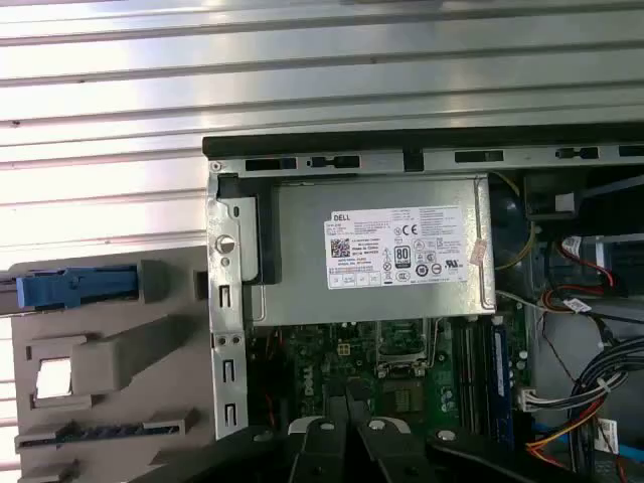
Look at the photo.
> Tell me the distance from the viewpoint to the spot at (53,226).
14.8 inches
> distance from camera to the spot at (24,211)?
14.8 inches
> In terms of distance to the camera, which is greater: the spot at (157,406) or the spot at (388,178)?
the spot at (157,406)
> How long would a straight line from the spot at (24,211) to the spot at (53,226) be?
1.2 inches
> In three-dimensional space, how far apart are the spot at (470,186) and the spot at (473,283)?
2.1 inches
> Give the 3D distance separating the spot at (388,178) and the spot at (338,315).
3.2 inches
